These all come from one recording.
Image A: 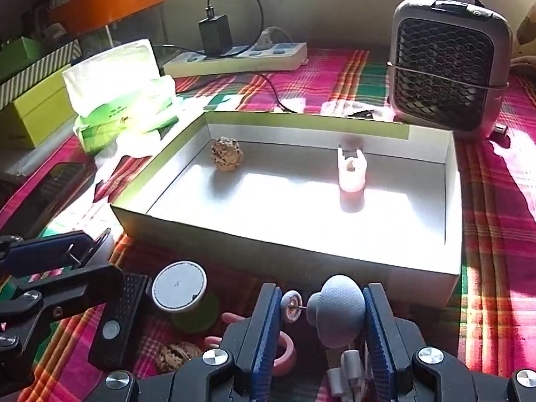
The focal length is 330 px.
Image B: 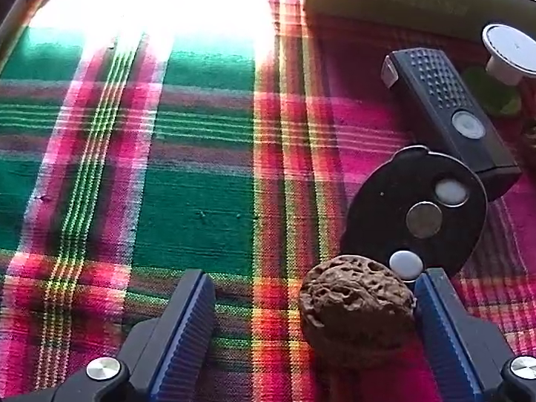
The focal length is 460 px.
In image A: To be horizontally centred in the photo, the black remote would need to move right.
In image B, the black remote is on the right.
